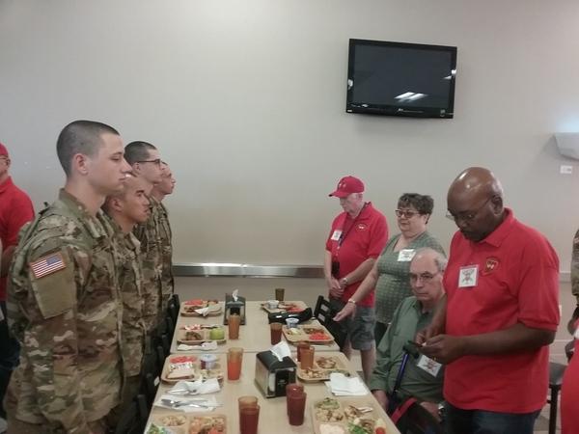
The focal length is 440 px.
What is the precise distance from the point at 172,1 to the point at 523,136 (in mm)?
3521

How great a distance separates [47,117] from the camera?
12.3 ft

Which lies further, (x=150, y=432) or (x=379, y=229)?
(x=379, y=229)

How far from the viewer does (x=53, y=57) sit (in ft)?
12.2

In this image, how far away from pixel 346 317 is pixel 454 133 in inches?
85.0

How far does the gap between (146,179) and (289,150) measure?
4.86 feet

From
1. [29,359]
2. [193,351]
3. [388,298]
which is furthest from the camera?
[388,298]

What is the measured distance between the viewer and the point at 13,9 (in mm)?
3652

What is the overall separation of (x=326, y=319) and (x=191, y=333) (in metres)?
0.99

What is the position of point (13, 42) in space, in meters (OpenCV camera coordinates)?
(-2.29, -1.44, 3.68)

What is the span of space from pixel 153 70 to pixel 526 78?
11.5ft

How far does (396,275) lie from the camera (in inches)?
118

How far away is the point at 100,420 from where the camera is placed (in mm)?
1852

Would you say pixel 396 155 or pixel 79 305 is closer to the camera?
pixel 79 305

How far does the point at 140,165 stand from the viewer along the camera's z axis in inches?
117

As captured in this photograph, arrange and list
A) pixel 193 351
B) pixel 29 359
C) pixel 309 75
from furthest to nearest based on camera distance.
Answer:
1. pixel 309 75
2. pixel 193 351
3. pixel 29 359

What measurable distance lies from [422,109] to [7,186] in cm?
342

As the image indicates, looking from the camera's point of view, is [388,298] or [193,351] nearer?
[193,351]

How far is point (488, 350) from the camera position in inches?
65.4

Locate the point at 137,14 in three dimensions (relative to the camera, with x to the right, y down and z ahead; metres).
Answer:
(-1.29, -1.72, 3.78)

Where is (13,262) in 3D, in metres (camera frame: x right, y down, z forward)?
(-0.98, 0.16, 1.58)

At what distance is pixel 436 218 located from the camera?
4312 mm

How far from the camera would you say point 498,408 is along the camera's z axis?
1741 mm
